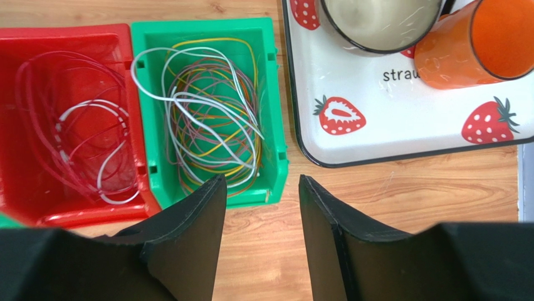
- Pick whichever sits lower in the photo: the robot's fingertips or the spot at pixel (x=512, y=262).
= the spot at pixel (x=512, y=262)
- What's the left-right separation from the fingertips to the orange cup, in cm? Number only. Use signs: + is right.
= 24.9
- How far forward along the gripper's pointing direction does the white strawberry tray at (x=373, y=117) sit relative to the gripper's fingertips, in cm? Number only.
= 16.3
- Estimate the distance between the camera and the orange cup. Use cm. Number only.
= 30.3
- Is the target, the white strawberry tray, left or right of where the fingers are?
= right
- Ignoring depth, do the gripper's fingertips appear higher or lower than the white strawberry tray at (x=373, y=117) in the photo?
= lower
